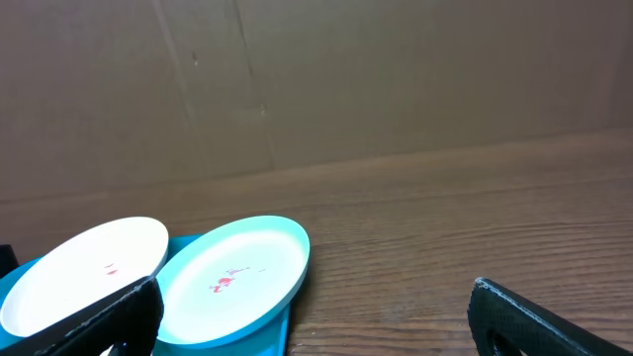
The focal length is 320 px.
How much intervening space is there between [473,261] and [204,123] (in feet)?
1.70

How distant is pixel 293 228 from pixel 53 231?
0.48m

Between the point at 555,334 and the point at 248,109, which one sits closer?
the point at 555,334

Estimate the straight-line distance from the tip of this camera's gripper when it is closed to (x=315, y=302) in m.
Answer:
0.25

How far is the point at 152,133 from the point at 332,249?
0.47 m

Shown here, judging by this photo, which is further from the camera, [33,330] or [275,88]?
[275,88]

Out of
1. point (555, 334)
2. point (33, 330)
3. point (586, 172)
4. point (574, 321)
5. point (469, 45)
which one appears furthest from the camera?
point (469, 45)

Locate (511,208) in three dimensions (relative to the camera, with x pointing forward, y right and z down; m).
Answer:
(0.403, 0.251, 0.040)

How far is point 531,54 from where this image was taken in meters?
0.50

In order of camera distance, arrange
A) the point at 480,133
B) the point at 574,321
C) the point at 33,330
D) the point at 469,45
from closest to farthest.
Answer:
the point at 574,321, the point at 33,330, the point at 469,45, the point at 480,133

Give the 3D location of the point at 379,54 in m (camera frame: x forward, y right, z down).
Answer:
(0.535, 0.110, -0.204)

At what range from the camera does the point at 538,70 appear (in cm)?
51.1

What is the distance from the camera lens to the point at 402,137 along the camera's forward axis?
58.7 centimetres

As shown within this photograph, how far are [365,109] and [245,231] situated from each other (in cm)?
30.7

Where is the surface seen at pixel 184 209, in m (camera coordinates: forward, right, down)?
(0.562, -0.227, 0.057)

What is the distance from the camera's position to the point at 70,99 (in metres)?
0.64

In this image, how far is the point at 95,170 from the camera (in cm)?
69.8

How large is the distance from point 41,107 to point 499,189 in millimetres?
856

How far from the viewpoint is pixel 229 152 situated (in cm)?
64.6

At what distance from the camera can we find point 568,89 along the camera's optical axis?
51.7cm

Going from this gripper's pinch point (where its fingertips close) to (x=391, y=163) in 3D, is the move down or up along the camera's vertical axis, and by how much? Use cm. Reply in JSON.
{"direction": "up", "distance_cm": 5.8}

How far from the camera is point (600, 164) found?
453mm

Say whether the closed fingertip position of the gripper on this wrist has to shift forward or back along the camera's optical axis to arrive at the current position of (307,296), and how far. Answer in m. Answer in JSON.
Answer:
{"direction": "forward", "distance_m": 0.239}

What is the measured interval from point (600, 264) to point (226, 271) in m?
0.38

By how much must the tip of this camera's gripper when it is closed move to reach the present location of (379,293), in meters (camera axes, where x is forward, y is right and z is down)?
(0.227, 0.066, 0.082)

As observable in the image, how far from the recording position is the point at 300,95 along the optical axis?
58.2 cm

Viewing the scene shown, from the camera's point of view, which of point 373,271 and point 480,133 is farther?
point 480,133
